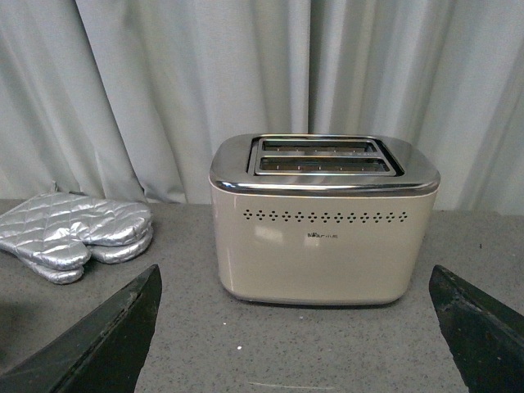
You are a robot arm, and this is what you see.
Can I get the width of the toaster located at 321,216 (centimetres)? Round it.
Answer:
23
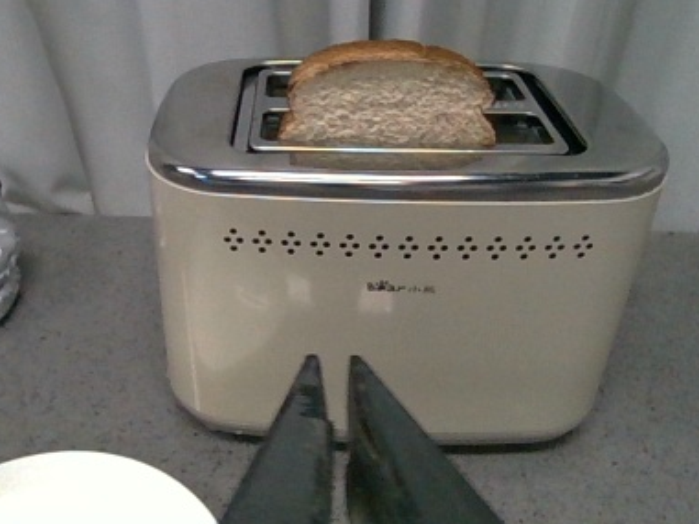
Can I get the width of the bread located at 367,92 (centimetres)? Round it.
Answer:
5
